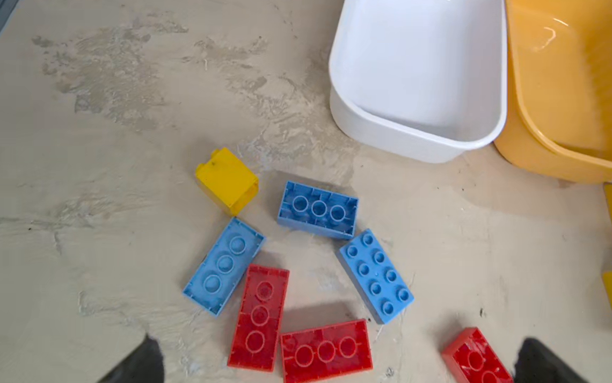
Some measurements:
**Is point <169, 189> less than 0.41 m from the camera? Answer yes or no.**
Yes.

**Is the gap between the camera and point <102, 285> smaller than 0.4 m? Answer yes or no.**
Yes.

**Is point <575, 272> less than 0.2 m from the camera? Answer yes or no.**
No.

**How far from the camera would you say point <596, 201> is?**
0.357 m.

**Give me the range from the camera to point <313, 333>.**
0.279 m.

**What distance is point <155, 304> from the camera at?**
0.293 m.

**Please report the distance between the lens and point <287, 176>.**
0.333 m.

